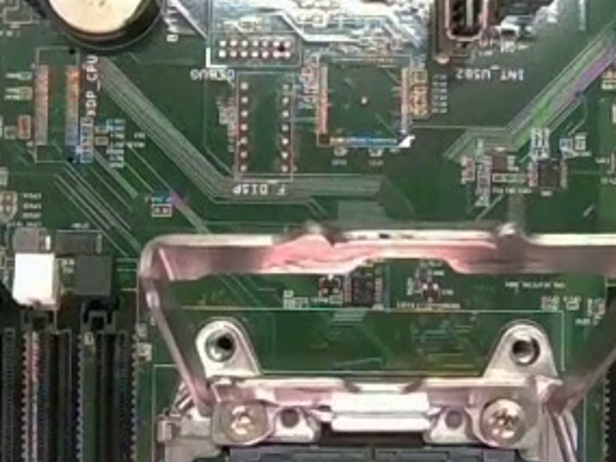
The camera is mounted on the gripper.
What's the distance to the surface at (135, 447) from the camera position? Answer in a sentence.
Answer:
The range from the camera to the surface at (135, 447) is 158 millimetres.
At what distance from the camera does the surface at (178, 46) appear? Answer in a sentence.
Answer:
Looking through the camera, the surface at (178, 46) is about 162 millimetres away.
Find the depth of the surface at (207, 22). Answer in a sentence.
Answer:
The surface at (207, 22) is at a depth of 163 millimetres.
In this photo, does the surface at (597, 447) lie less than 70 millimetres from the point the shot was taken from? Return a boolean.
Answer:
False
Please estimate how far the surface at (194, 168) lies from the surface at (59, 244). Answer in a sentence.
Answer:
In the real scene, the surface at (194, 168) and the surface at (59, 244) are separated by 29 millimetres, point to point.
